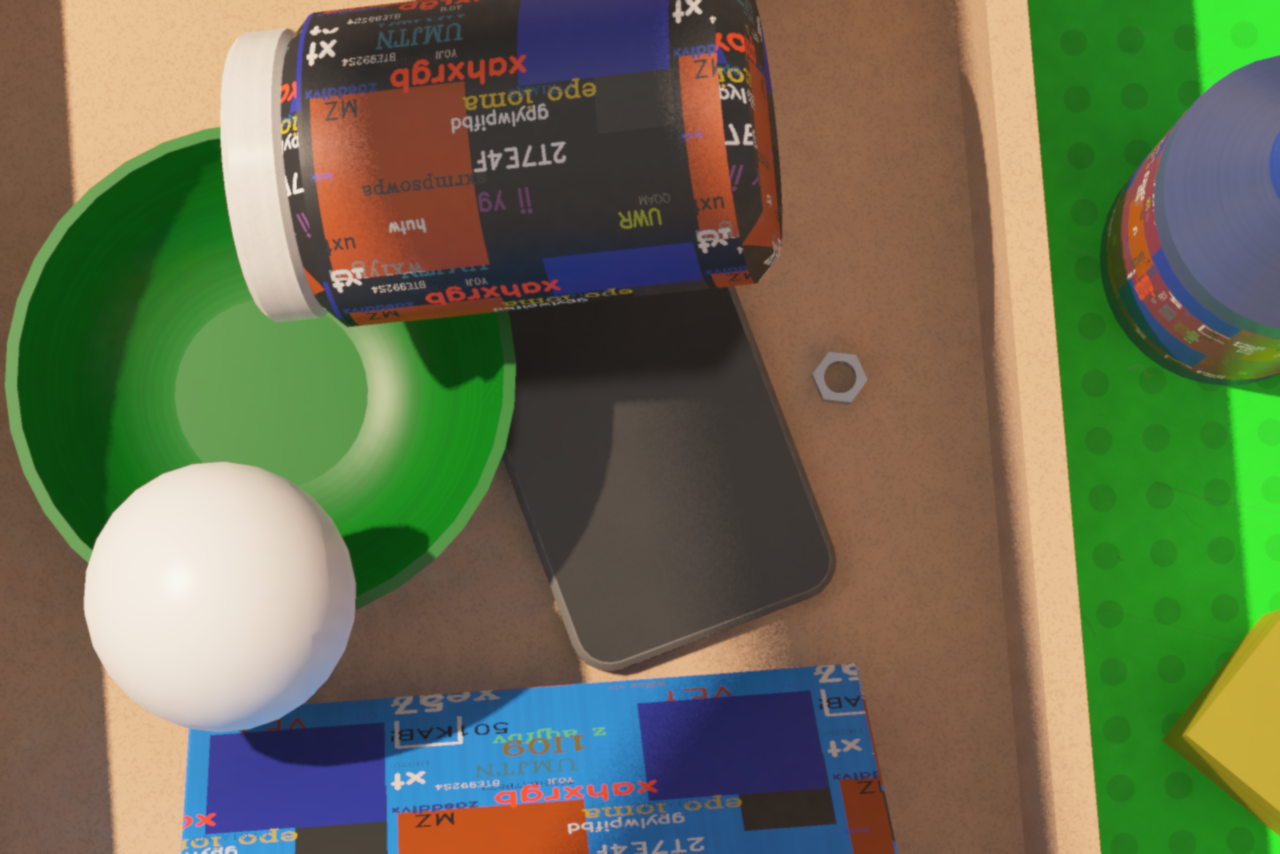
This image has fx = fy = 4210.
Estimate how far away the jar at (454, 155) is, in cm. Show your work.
Real size ≈ 13.8 cm
Endpoints: (225, 180), (775, 121)
Apparent size = √((775 - 225)² + (180 - 121)²) = 553 px
Depth = focal length · real size / apparent size = 4210 · 13.8 / 553 = 105.1 cm
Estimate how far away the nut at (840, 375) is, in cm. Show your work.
Real size ≈ 1.5 cm
Endpoints: (822, 401), (856, 355)
Apparent size = √((856 - 822)² + (401 - 355)²) = 57 px
Depth = focal length · real size / apparent size = 4210 · 1.5 / 57 = 110.8 cm
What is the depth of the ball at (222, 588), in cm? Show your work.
Real size ≈ 6.6 cm
Endpoints: (177, 724), (262, 469)
Apparent size = √((262 - 177)² + (724 - 469)²) = 269 px
Depth = focal length · real size / apparent size = 4210 · 6.6 / 269 = 103.3 cm
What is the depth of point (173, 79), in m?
1.14
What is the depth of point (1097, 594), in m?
1.13
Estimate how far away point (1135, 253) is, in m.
1.08
